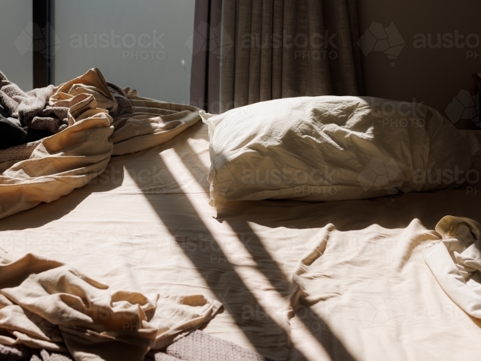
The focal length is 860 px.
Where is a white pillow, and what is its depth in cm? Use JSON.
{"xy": [332, 150], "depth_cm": 203.7}
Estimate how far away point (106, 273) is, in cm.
174.0
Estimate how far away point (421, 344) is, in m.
1.601
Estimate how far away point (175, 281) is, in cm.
173.0
